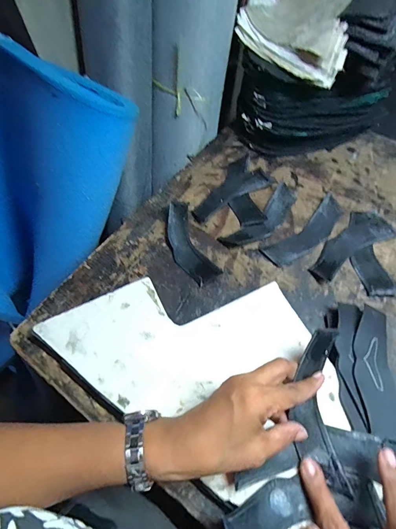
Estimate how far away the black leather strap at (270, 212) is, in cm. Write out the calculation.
Opposite edges: (227, 247), (290, 190)
True span ~ 12.3 cm
Apparent span = sqrt((290 - 227)**2 + (247 - 190)**2) = 85 px
Focal length ~ 310 px
Distance from the camera = focal length * true span / apparent span = 310 * 12.3 / 85 = 44.9 cm
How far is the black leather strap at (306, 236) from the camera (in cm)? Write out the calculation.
Opposite edges: (270, 261), (339, 205)
True span ~ 12.4 cm
Apparent span = sqrt((339 - 270)**2 + (261 - 205)**2) = 89 px
Distance from the camera = focal length * true span / apparent span = 310 * 12.4 / 89 = 43.2 cm
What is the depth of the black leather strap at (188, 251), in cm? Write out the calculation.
Opposite edges: (169, 205), (210, 281)
True span ~ 12.0 cm
Apparent span = sqrt((210 - 169)**2 + (281 - 205)**2) = 86 px
Distance from the camera = focal length * true span / apparent span = 310 * 12.0 / 86 = 43.3 cm
